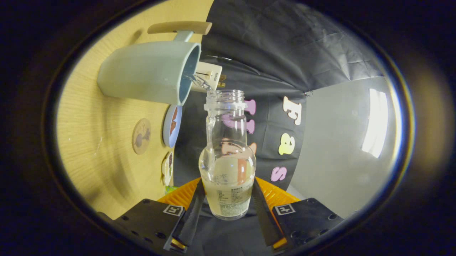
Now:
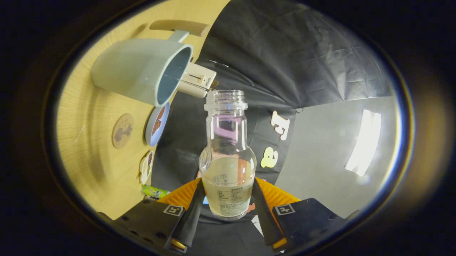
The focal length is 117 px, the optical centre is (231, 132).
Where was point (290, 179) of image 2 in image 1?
[309, 165]
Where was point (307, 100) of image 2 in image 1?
[315, 83]
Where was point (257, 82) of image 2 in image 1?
[262, 71]
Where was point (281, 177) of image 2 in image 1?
[299, 163]
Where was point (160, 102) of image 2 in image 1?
[181, 100]
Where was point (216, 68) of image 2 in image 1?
[219, 63]
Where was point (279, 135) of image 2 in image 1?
[293, 120]
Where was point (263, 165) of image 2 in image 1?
[281, 153]
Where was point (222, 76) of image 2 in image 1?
[227, 69]
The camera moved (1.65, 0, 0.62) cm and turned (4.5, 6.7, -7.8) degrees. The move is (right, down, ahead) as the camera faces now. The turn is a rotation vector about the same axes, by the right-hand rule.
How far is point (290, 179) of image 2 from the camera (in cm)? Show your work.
In image 1: (309, 165)
Lens distortion: too large to triangulate
Depth ≈ 137.4 cm
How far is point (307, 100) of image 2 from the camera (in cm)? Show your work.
In image 1: (315, 83)
Lens distortion: too large to triangulate
Depth ≈ 119.6 cm
